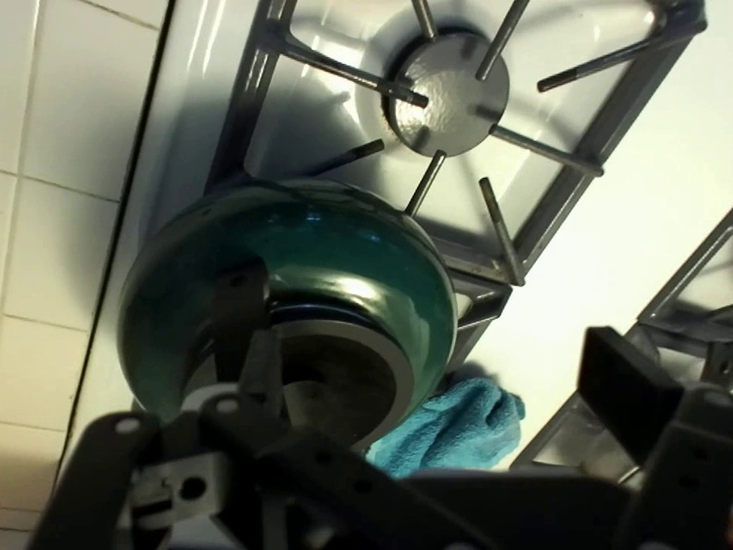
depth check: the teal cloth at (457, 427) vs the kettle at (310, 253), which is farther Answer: The teal cloth is more distant.
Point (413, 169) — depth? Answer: The camera is 39.4 cm from point (413, 169).
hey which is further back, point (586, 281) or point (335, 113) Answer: Point (586, 281), it's more distant.
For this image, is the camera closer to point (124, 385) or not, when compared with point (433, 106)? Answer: No.
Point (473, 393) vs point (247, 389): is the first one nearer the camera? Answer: No.
